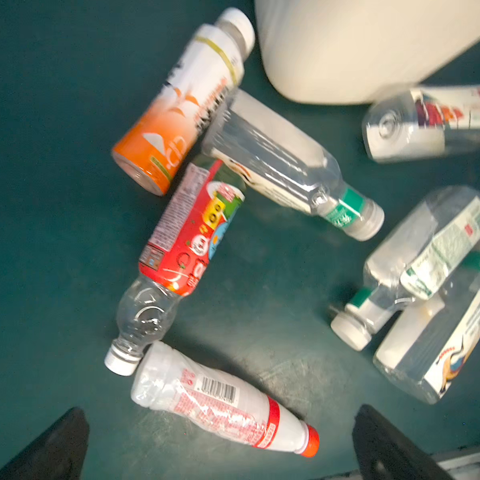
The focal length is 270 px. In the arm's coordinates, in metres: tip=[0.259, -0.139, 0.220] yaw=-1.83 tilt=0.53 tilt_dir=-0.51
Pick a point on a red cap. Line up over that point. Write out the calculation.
Red cap: pixel (313, 442)
Going straight down, the gripper lands at: (190, 318)
Offset right in the image ≈ 0.131 m
Offset up in the image ≈ -0.123 m
Image right, in the arm's axes = (cos(yaw), sin(yaw)) = (cos(-1.83), sin(-1.83)) = (-0.256, -0.967)
Image up, in the arm's axes = (-sin(yaw), cos(yaw)) = (0.967, -0.256)
Move = offset right × image right + offset up × image up = 0.131 × (-0.256, -0.967) + (-0.123) × (0.967, -0.256) = (-0.152, -0.095) m
Goal = tip + move = (0.259, -0.139) + (-0.152, -0.095) = (0.107, -0.234) m
Distance to move = √((-0.152)² + (-0.095)²) = 0.179 m
Lined up before the move (within 0.02 m)? 0.179 ≥ 0.02, so no
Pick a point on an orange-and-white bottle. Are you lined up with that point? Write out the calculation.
Orange-and-white bottle: pixel (151, 151)
Going straight down, the gripper lands at: (190, 318)
Offset right in the image ≈ -0.038 m
Offset up in the image ≈ 0.151 m
Image right, in the arm's axes = (cos(yaw), sin(yaw)) = (cos(-1.83), sin(-1.83)) = (-0.256, -0.967)
Image up, in the arm's axes = (-sin(yaw), cos(yaw)) = (0.967, -0.256)
Move = offset right × image right + offset up × image up = -0.038 × (-0.256, -0.967) + 0.151 × (0.967, -0.256) = (0.156, -0.002) m
Goal = tip + move = (0.259, -0.139) + (0.156, -0.002) = (0.415, -0.141) m
Distance to move = √(0.156² + (-0.002)²) = 0.156 m
Lined up (within 0.02 m)? 0.156 ≥ 0.02, so no
